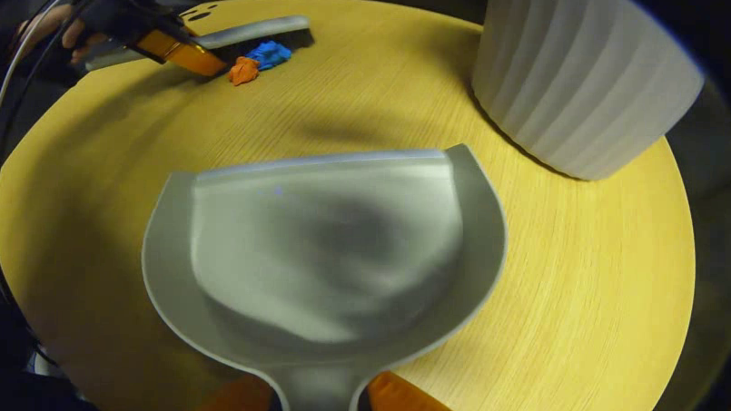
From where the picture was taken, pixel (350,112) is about twenty-five centimetres away.
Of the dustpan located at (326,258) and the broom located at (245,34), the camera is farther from the broom.
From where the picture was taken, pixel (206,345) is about ten centimetres away.
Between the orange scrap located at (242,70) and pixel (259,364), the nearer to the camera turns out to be pixel (259,364).
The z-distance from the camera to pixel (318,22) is thirty-five centimetres.
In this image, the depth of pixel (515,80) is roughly nineteen centimetres.
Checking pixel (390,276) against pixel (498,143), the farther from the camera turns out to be pixel (498,143).
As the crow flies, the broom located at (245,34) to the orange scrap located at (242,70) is five centimetres.
